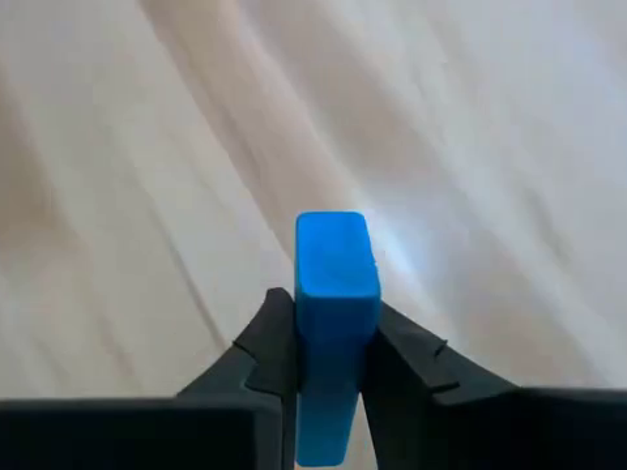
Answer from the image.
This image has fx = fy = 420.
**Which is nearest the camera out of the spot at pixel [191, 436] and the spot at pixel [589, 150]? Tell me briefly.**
The closer one is the spot at pixel [191, 436].

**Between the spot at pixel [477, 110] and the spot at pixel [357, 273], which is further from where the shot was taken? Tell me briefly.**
The spot at pixel [477, 110], by depth.

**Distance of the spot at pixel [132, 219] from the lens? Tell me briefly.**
The camera is 19.1 centimeters from the spot at pixel [132, 219].

